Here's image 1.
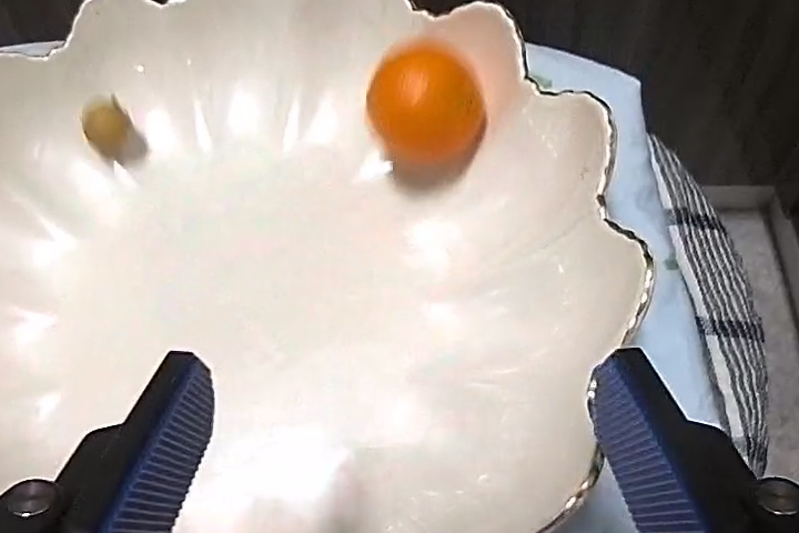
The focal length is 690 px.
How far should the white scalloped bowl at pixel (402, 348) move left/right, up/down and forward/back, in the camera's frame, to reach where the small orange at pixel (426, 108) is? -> Right: 0.9 centimetres, then up: 8.8 centimetres, then forward: 0.7 centimetres.
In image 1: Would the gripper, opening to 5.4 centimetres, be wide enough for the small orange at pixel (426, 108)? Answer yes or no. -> Yes.
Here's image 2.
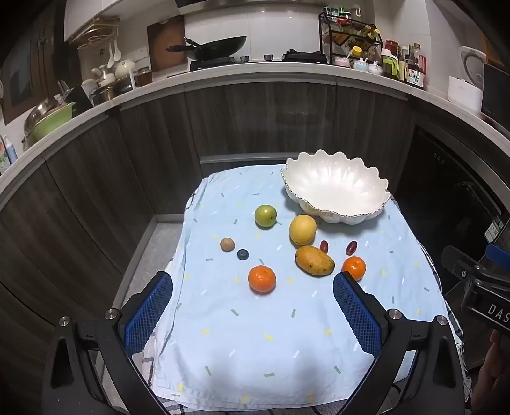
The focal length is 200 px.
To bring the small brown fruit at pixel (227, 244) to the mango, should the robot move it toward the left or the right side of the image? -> Right.
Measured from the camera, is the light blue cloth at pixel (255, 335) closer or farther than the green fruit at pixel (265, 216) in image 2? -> Closer.
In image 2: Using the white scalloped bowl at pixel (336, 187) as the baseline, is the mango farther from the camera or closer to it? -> Closer.
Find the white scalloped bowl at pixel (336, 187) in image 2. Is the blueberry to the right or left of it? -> Left.
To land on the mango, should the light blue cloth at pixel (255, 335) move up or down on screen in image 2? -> Up.
